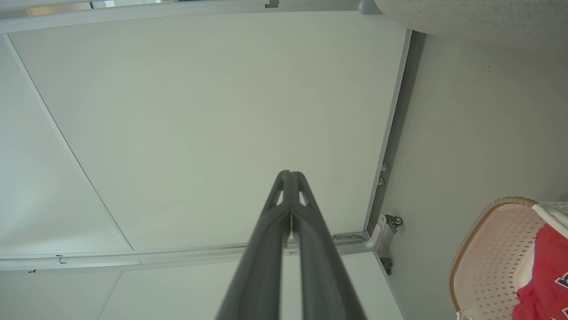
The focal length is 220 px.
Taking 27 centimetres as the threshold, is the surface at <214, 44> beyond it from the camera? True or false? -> true
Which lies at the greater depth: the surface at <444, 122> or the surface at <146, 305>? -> the surface at <146, 305>
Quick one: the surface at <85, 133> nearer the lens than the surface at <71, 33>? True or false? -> false
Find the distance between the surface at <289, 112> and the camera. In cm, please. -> about 75.8 centimetres
